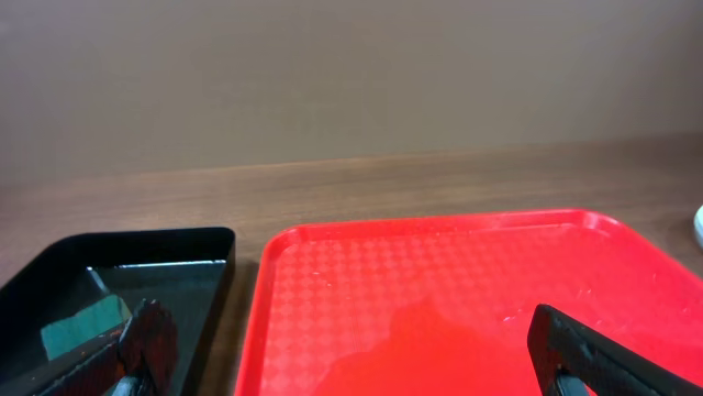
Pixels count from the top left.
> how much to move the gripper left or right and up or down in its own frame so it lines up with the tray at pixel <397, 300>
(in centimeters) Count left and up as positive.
-4.1, -15.4
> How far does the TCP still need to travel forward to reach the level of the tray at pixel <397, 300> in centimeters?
18.1
